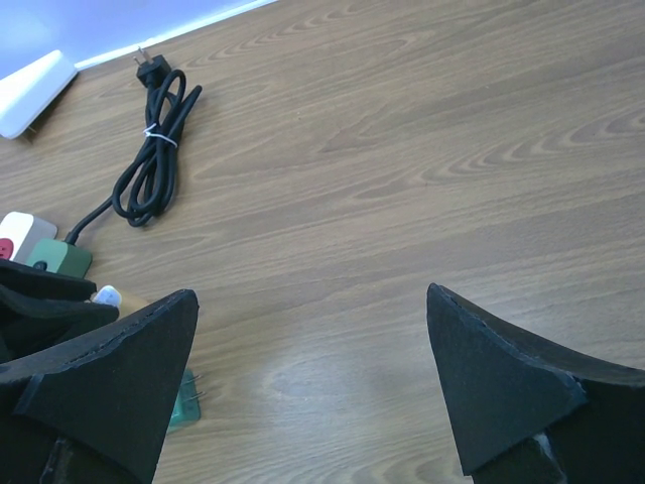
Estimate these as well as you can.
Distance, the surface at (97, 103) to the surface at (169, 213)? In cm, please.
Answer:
Approx. 22.8 centimetres
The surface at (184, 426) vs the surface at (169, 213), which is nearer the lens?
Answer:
The surface at (184, 426)
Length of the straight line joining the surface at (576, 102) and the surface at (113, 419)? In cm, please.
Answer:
Approx. 38.2 centimetres
